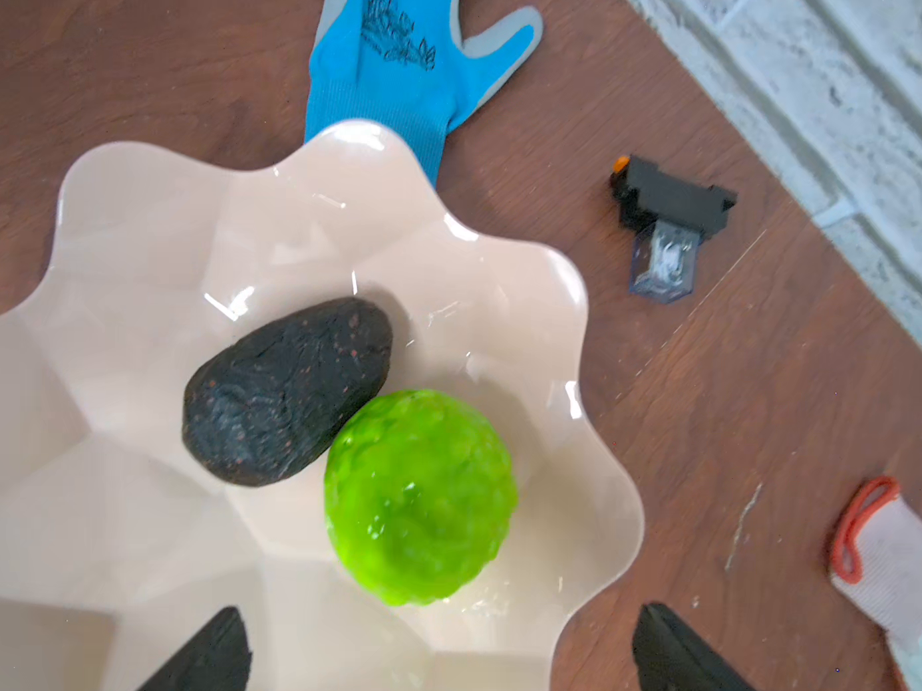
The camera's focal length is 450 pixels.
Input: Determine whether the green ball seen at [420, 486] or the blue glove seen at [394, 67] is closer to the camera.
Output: green ball
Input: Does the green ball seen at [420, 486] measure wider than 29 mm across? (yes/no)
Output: Yes.
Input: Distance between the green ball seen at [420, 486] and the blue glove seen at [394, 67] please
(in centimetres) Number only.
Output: 22
